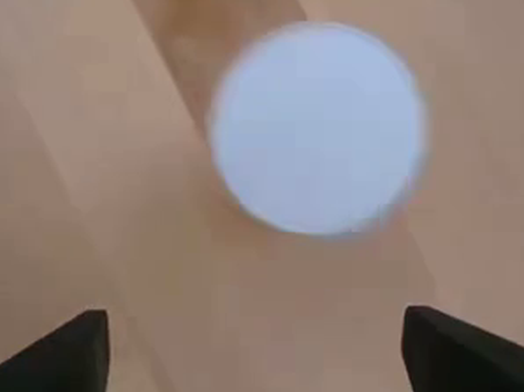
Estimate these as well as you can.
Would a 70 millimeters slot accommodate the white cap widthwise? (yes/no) Yes
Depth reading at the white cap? 128 millimeters.
